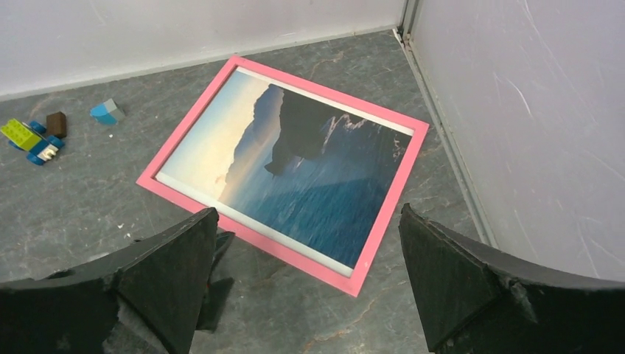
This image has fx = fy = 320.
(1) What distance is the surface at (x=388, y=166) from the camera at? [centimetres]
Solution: 57.6 centimetres.
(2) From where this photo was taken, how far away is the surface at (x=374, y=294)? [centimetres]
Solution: 48.9 centimetres.
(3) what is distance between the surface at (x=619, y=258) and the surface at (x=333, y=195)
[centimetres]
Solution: 36.8 centimetres.
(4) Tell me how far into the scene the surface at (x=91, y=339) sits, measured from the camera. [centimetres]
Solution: 6.5 centimetres.
